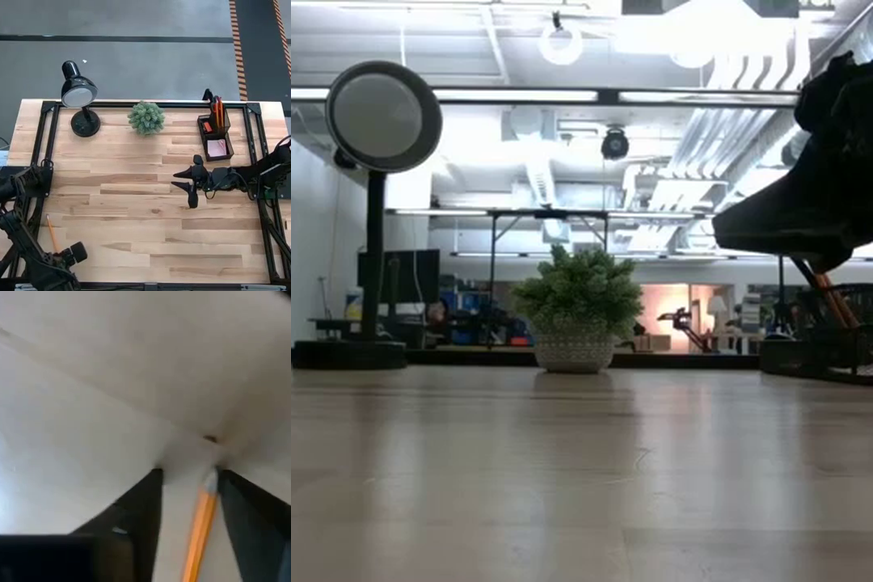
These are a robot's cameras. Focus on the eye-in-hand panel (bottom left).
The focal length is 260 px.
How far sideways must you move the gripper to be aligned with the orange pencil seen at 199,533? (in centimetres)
right by 0.3

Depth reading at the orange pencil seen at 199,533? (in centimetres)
12.4

